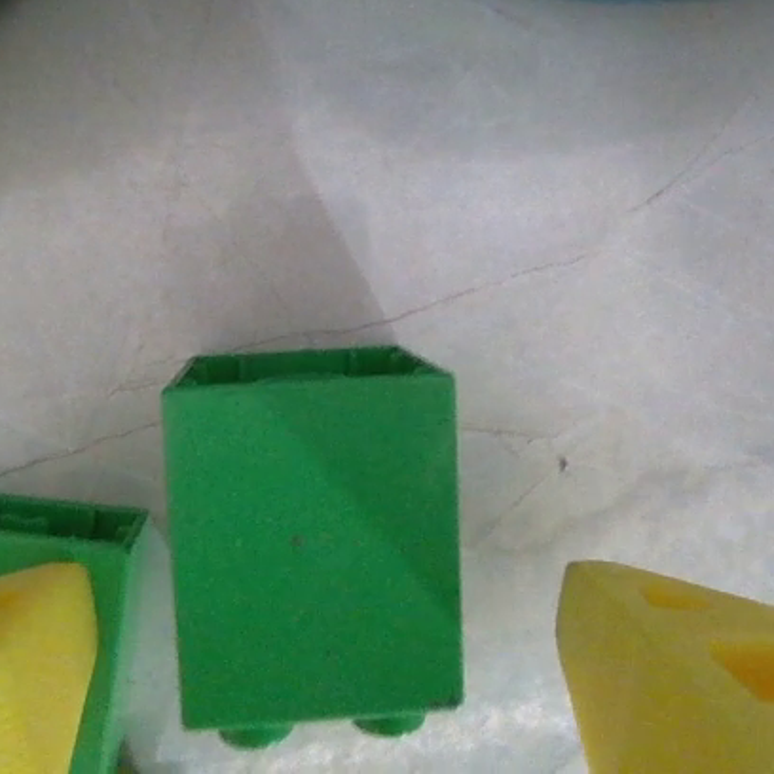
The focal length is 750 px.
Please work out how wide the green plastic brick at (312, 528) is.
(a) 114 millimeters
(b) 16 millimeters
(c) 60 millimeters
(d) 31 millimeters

d

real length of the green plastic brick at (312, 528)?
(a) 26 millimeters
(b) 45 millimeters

b

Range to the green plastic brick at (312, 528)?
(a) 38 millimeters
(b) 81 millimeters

b

